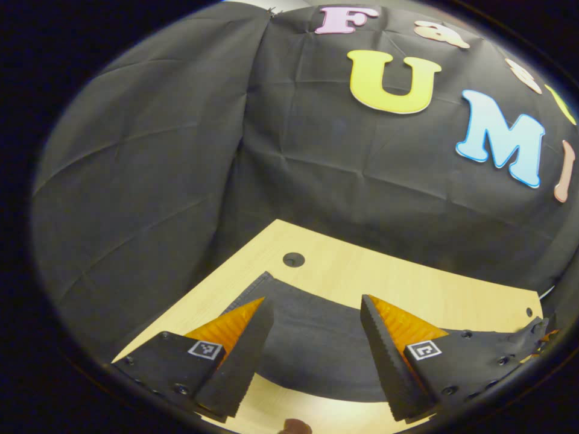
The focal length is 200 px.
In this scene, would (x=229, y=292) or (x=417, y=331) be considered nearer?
(x=417, y=331)

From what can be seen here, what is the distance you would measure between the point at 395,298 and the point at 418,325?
0.34 meters

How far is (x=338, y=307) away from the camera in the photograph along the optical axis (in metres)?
0.33

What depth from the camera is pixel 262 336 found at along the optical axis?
10.7 cm

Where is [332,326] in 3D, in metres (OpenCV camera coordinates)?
(0.073, 0.230, 0.296)

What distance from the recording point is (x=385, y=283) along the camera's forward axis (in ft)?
1.26

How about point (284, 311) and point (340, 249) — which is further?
point (340, 249)

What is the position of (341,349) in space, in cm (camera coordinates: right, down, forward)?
(8.2, 26.2, 25.0)

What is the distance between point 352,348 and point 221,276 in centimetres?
32.1

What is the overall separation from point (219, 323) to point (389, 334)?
0.10 m

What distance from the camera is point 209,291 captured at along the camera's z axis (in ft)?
1.19

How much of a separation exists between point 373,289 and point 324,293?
0.11 metres

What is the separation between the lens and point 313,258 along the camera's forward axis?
1.513ft

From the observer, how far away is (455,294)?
12.46 inches

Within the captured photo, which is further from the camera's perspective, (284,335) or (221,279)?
(221,279)

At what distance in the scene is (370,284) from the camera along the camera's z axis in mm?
385

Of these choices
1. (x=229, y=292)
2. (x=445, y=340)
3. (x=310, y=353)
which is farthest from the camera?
(x=229, y=292)

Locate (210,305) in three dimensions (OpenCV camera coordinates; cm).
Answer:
(-16.7, 20.1, 33.4)

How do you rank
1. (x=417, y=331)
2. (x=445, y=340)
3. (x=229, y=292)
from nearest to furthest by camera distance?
1. (x=445, y=340)
2. (x=417, y=331)
3. (x=229, y=292)

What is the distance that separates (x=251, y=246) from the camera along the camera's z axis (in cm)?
49.3

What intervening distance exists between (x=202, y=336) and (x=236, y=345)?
0.070 ft

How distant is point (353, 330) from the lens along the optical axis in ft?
0.94

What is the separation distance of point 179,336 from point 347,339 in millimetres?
313
